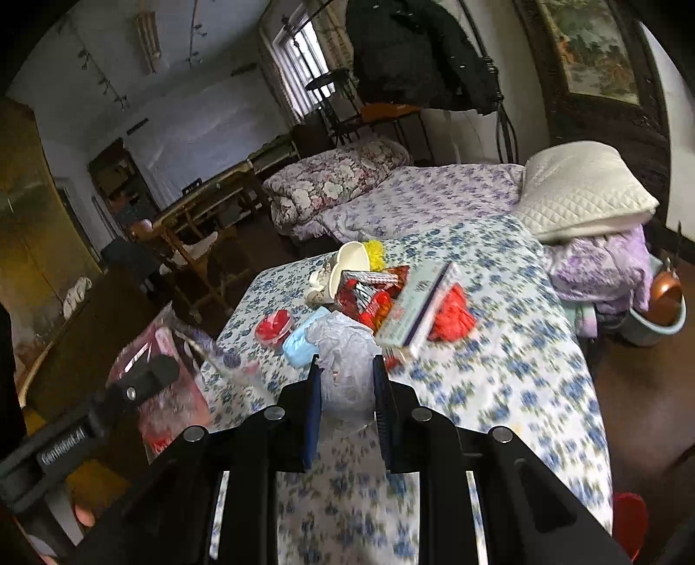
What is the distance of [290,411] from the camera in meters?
0.082

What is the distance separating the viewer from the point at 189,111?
2.213 m

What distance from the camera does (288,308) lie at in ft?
1.307

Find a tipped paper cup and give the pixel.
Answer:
[348, 265]

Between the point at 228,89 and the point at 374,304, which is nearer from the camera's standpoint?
the point at 374,304

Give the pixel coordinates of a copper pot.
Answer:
(664, 304)

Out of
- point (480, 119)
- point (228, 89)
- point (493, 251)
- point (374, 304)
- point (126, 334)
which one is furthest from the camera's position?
point (228, 89)

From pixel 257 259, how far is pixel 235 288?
0.414 m

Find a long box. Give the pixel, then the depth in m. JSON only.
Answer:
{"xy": [416, 304], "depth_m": 0.223}

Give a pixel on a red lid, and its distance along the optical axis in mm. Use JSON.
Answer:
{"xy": [274, 326], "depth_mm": 326}

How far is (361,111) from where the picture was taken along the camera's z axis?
58.80 inches

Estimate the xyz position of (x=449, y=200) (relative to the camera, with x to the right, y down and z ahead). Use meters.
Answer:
(0.377, -0.359, 0.910)

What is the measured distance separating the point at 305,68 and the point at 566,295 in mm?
3331

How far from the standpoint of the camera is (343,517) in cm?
15.3

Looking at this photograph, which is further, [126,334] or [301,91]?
[301,91]

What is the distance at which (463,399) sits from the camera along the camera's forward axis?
0.639 ft

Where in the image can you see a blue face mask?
[300, 341]

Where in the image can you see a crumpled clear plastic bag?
(341,339)

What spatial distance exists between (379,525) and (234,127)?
3603 mm

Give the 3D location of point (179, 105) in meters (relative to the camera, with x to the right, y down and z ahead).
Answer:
(-2.044, -2.295, 2.111)

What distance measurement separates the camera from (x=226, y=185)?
1.689 metres

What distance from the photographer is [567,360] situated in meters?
0.171

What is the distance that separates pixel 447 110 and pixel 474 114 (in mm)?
370
